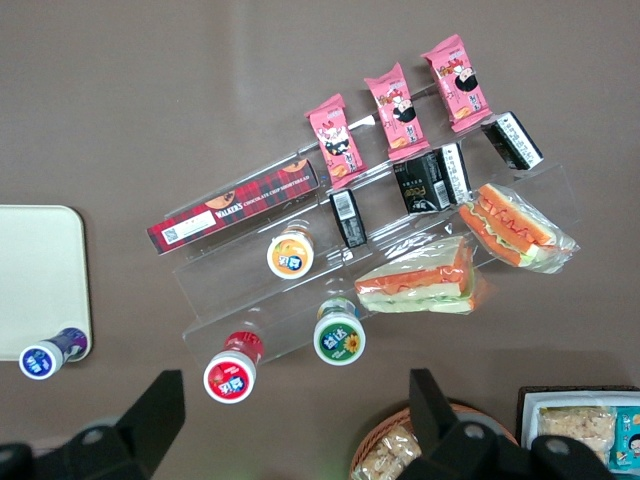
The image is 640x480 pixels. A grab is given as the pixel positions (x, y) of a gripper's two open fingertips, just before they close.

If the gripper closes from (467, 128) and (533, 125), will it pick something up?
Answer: Yes

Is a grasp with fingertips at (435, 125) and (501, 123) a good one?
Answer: No

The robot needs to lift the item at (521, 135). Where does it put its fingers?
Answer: [[483, 151], [531, 132]]

